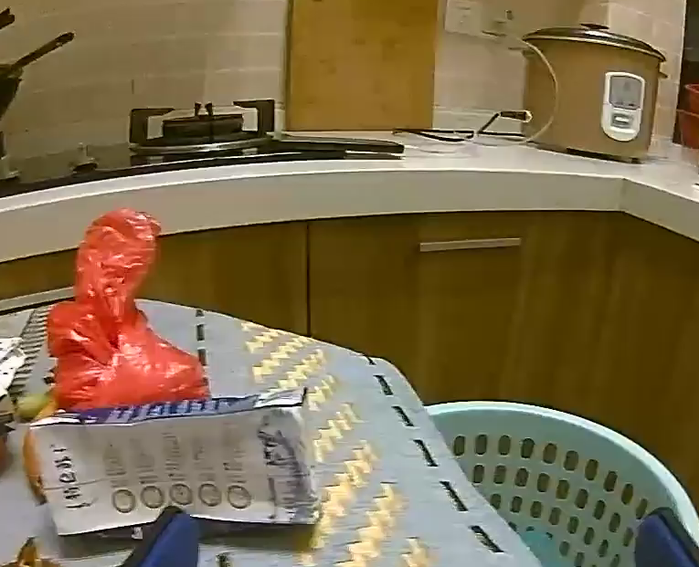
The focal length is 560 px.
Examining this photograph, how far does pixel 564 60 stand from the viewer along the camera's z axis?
2.899 feet

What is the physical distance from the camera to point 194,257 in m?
0.566

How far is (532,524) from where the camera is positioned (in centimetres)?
46.5

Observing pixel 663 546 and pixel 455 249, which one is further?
pixel 455 249

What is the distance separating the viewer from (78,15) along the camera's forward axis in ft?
2.946

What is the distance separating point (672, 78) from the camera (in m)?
1.173

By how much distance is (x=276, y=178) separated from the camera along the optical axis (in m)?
0.557

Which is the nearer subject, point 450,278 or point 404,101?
point 450,278

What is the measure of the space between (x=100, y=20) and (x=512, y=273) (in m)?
0.876

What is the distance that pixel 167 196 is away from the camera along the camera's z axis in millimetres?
523

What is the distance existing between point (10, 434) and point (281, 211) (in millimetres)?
342

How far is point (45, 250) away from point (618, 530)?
22.73 inches

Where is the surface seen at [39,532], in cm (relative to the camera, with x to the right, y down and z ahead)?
(-16.4, 11.9, 23.7)

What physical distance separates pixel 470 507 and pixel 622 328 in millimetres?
591

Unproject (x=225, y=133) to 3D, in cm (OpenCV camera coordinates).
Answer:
(-18.4, -22.2, 79.5)

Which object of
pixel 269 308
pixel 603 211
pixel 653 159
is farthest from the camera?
pixel 653 159

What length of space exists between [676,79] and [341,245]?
109.6cm

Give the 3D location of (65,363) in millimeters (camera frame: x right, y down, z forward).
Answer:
(-164, 40, 291)

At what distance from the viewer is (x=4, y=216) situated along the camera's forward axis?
1.527 feet

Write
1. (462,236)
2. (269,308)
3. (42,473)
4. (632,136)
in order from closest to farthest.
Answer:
(42,473) → (269,308) → (462,236) → (632,136)

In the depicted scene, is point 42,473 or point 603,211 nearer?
point 42,473

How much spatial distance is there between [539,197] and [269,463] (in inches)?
21.94

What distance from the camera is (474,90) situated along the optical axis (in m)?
1.227
